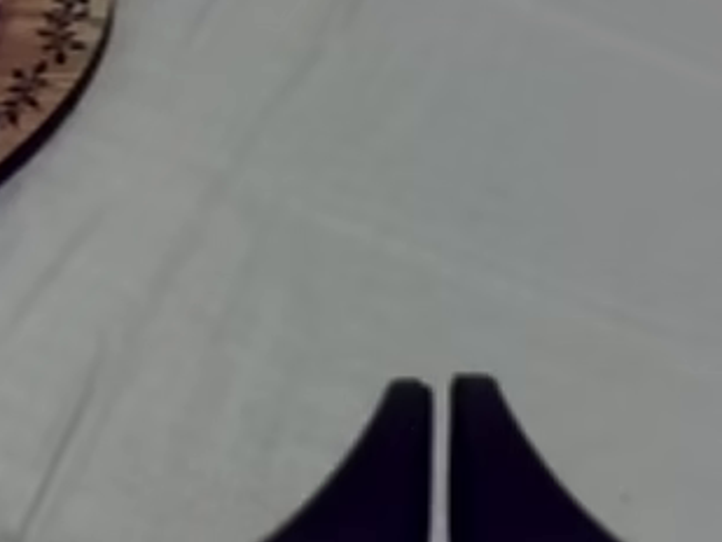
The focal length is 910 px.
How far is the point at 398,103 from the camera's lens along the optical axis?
1.296 feet

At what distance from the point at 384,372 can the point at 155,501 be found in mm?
89

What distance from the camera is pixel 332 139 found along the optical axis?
377 mm

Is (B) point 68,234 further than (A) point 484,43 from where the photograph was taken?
No

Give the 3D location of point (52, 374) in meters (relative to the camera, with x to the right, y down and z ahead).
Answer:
(-0.104, 0.035, 0.292)

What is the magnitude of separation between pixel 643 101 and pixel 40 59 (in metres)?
0.280

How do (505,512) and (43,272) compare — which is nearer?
(505,512)

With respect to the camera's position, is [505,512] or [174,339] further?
[174,339]

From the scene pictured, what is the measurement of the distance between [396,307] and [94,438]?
0.382ft

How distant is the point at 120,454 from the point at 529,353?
14.7 centimetres

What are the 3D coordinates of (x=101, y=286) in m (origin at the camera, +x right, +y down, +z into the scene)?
(-0.093, 0.006, 0.316)

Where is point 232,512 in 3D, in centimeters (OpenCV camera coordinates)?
(-4.0, 7.4, 27.0)

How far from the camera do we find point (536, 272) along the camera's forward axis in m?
0.346

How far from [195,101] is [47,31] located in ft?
0.258

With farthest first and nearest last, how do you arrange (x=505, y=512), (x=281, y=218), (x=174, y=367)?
(x=281, y=218)
(x=174, y=367)
(x=505, y=512)

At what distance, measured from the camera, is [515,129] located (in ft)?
1.289

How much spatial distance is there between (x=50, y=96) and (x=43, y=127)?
0.016 meters

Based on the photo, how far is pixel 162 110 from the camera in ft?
1.228

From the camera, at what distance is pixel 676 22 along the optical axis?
467mm

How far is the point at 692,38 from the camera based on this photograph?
1.511ft

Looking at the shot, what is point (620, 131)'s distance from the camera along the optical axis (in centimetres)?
40.3

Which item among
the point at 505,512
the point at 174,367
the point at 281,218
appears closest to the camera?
the point at 505,512

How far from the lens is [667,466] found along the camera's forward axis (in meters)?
0.298
